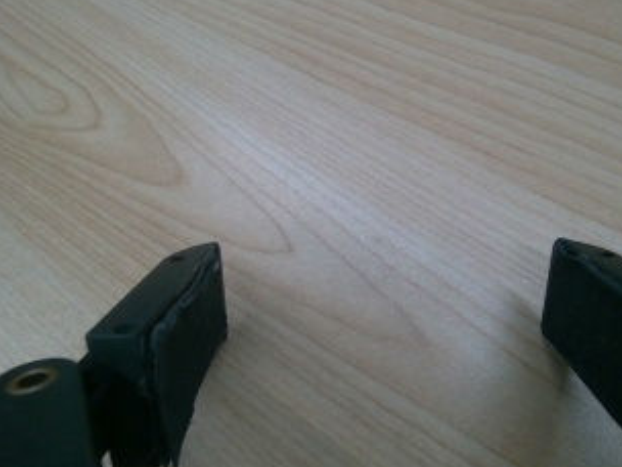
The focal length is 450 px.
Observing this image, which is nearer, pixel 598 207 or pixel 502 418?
pixel 502 418

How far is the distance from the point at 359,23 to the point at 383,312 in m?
0.110

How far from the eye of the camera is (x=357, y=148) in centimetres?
13.2

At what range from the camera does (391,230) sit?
0.118 metres

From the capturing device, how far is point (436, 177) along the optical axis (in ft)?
0.411

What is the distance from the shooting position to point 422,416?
3.73 inches

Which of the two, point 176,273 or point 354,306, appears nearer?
point 176,273

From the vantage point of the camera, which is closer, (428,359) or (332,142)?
(428,359)

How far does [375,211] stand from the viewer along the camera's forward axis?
121mm

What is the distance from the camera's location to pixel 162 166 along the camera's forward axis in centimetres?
13.4

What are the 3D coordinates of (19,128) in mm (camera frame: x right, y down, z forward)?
(-91, -33, 146)

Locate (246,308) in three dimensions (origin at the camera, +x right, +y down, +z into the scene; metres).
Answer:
(-0.015, 0.018, 0.110)

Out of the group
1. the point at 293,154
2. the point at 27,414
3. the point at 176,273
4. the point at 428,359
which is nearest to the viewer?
the point at 27,414

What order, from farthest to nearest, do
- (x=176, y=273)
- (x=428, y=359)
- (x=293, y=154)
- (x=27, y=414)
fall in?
(x=293, y=154) > (x=428, y=359) > (x=176, y=273) > (x=27, y=414)

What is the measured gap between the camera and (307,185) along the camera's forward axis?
12.7 centimetres

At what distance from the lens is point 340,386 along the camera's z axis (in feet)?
0.326

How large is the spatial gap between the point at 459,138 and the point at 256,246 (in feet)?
0.225

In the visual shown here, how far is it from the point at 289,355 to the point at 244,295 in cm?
1.9

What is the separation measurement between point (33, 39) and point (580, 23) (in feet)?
0.650

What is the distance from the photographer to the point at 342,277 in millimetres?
112

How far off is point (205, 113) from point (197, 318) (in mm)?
87

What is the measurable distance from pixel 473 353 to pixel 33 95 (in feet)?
0.516

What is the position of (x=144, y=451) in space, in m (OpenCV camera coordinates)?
(-0.023, 0.031, 0.064)
